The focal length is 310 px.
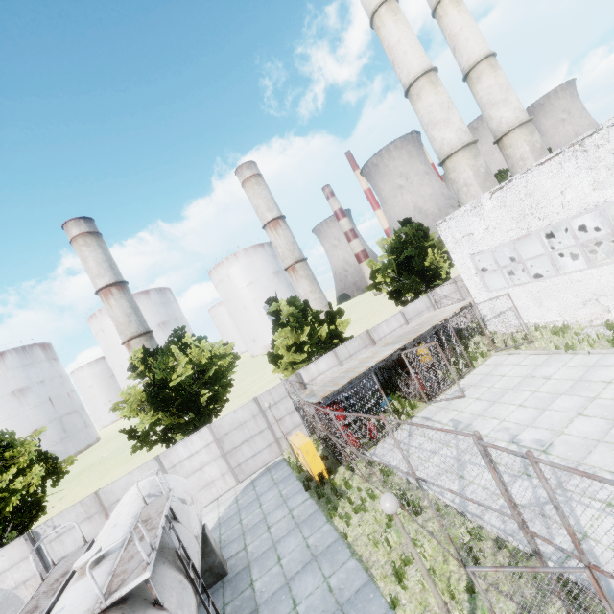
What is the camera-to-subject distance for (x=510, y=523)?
755 cm

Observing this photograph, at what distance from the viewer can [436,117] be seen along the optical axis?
75.2 ft

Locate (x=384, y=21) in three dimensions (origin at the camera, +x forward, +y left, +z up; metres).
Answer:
(23.14, -5.82, 21.51)

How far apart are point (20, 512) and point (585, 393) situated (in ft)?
88.7

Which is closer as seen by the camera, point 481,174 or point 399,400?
point 399,400

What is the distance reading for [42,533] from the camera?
14.6m

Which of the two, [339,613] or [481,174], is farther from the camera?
[481,174]

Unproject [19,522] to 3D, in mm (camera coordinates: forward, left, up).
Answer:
(15695, 14690, -11011)

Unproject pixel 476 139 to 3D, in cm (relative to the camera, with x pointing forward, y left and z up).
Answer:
(2259, -1246, 1232)

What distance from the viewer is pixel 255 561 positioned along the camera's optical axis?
35.1 feet

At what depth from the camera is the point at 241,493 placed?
16.0 meters

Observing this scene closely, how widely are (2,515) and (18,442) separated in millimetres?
4092

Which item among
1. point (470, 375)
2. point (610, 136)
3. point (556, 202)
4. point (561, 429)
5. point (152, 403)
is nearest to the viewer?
point (561, 429)

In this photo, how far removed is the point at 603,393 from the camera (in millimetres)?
10086

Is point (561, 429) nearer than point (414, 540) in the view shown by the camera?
No

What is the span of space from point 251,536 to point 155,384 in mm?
11500

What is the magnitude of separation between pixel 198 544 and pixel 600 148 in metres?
19.6

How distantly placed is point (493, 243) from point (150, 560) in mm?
19241

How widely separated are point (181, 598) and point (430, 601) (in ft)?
17.4

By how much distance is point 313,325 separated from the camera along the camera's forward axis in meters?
22.1

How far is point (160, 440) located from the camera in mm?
19625

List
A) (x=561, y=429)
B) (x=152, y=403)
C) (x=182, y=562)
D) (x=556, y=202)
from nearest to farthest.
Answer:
1. (x=182, y=562)
2. (x=561, y=429)
3. (x=556, y=202)
4. (x=152, y=403)

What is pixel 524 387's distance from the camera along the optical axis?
12.6 meters
